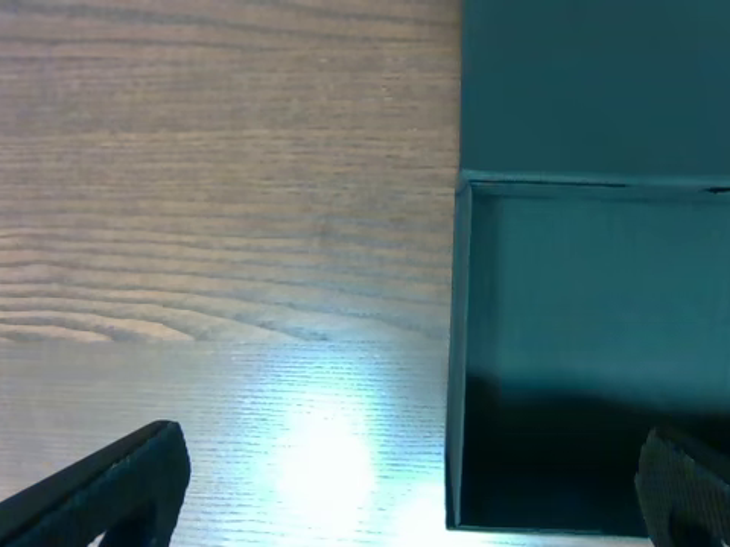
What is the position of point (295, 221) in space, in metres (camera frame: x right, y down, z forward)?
(-0.045, -0.035, 0.332)

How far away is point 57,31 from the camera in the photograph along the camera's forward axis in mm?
344

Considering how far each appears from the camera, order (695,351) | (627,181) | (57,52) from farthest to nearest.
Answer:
(57,52), (695,351), (627,181)

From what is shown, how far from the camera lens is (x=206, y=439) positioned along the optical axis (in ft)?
1.174

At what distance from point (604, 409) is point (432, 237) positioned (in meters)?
0.160

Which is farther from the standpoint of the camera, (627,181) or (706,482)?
(627,181)

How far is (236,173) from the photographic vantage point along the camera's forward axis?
335mm

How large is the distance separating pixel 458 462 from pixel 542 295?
0.121 metres

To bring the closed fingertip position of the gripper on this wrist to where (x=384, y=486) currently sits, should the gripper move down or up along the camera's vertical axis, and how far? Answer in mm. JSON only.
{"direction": "down", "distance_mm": 114}

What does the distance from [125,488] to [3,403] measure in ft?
1.240

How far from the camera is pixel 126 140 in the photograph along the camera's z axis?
345mm

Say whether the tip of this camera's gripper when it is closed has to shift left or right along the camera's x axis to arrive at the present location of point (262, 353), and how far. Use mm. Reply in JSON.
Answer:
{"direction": "left", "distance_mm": 77}

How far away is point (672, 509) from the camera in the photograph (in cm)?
7.9

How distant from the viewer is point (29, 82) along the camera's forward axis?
0.351 metres

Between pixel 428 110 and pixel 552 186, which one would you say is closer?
pixel 552 186

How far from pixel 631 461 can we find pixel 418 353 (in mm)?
158

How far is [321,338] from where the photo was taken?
1.107 feet

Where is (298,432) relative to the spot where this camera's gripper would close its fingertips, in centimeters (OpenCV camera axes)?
(-5.2, 7.6, 25.2)

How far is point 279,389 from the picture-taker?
0.346m

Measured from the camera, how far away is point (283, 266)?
33.6 cm

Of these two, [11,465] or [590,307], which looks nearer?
[590,307]

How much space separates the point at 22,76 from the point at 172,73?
0.347 ft

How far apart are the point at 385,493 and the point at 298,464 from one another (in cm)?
6.4

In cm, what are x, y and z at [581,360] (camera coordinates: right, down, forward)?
(14.1, 5.7, 31.0)

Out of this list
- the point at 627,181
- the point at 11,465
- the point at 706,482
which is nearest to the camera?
the point at 706,482

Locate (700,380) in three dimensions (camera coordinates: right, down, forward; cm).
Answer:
(21.7, 7.0, 30.0)

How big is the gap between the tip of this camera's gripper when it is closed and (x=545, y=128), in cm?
18.8
